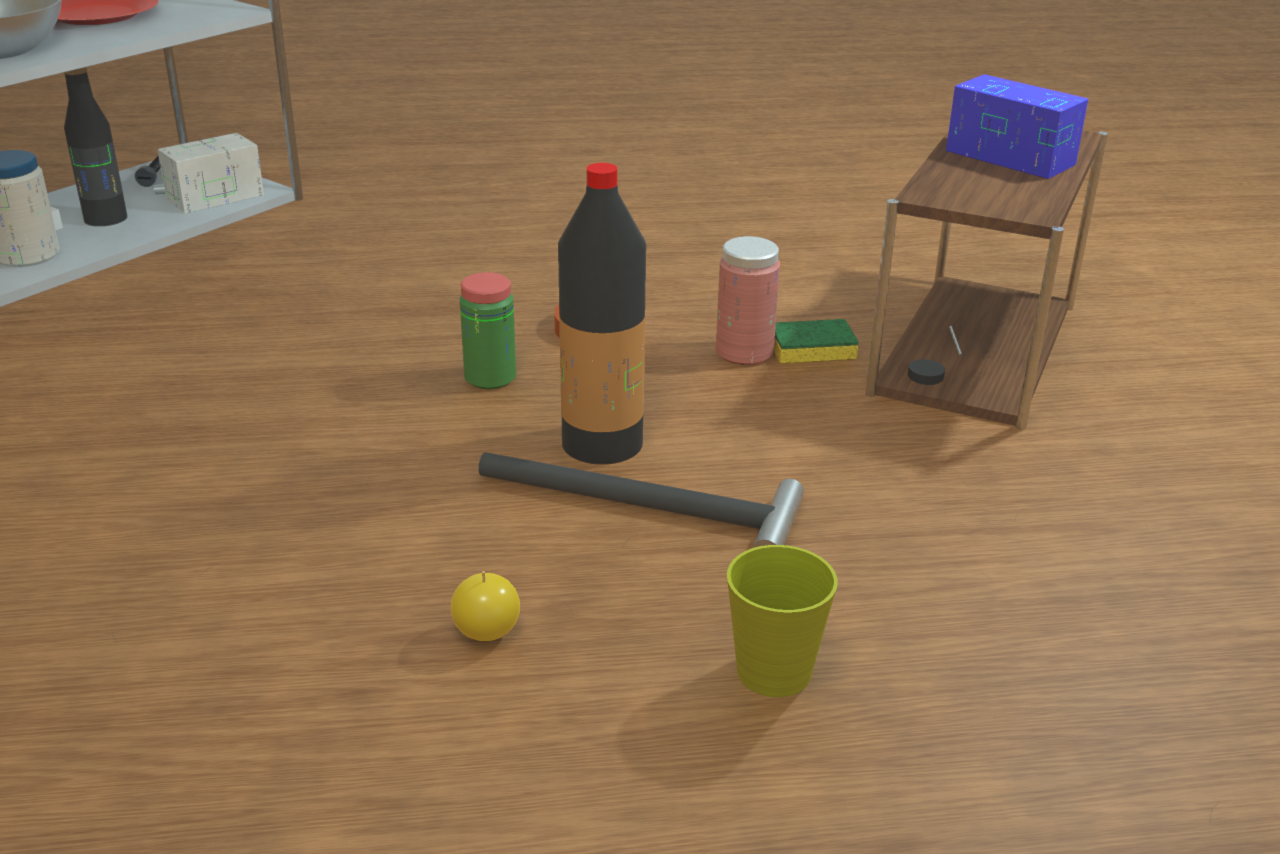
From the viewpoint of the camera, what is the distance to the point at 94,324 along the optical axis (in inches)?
65.66

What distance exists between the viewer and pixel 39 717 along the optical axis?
1.069 m

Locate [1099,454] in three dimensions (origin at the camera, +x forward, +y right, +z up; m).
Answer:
(1.435, 0.496, -0.030)

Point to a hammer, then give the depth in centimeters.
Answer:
(656, 495), 131.8 centimeters

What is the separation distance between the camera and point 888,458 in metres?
1.422

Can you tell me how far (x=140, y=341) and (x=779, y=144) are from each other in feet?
3.747

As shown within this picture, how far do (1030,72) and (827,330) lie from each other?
4.401 ft

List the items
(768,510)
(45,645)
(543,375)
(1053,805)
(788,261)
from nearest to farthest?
(1053,805) → (45,645) → (768,510) → (543,375) → (788,261)

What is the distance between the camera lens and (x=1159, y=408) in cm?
152.2

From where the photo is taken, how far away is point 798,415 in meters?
1.498

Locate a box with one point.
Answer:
(1016, 125)

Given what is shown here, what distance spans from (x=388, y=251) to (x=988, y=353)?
2.742 ft

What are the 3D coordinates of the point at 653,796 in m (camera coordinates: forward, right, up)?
(1.006, 0.010, -0.279)

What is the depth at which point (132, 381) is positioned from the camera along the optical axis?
1544 millimetres

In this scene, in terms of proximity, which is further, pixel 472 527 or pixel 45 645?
pixel 472 527

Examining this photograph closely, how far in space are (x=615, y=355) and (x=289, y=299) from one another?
1.954 ft

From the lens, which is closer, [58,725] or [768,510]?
[58,725]

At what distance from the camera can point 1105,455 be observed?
4.702 ft

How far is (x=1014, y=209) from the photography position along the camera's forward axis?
1.404 meters
